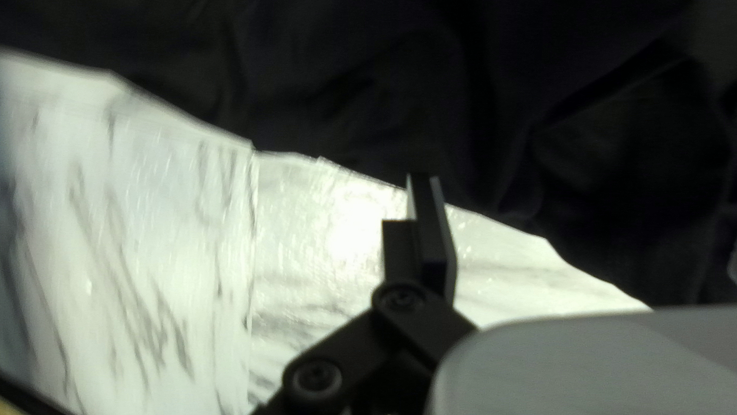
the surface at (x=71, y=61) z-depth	0.369 m
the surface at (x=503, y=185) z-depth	0.176 m
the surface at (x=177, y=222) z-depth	0.386 m
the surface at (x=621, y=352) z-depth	0.072 m
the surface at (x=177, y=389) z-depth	0.439 m
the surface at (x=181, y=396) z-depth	0.440 m
